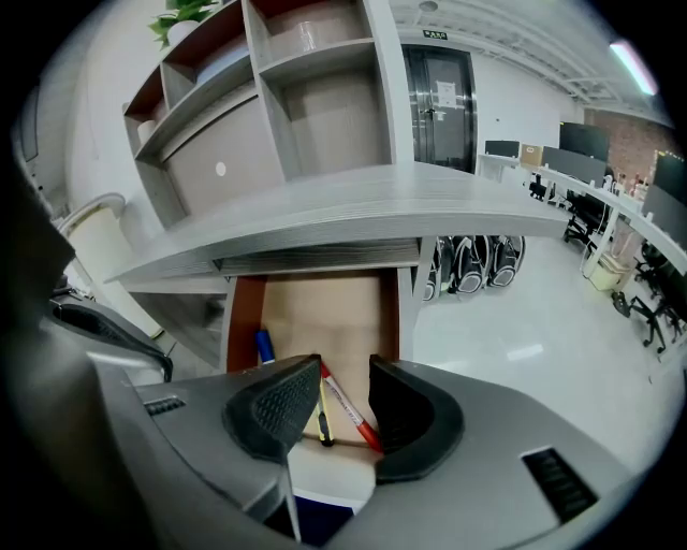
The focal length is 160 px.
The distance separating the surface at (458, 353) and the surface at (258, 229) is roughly 90.1 centimeters.
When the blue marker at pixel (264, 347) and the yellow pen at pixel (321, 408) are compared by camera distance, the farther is the blue marker.
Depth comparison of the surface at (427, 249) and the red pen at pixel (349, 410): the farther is the red pen at pixel (349, 410).
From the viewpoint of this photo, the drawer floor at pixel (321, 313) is 19.3 centimeters away.
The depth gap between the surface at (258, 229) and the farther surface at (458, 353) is 55.0 centimeters.
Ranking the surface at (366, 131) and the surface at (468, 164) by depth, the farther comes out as the surface at (468, 164).
